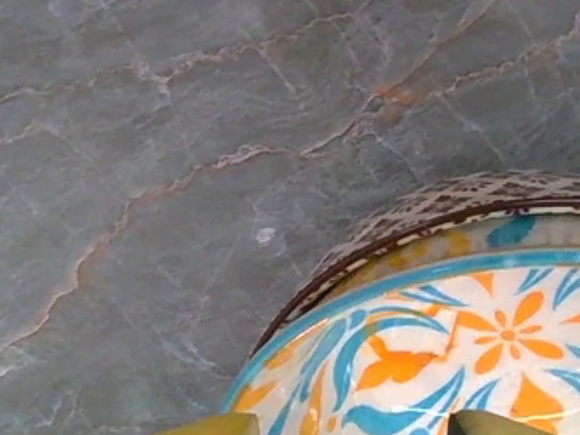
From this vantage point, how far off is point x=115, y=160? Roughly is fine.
18cm

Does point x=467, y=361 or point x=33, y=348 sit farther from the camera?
Point x=33, y=348

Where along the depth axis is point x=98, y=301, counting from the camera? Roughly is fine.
21cm

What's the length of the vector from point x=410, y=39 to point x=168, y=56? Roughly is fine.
6cm

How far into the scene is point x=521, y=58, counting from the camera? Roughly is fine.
16cm

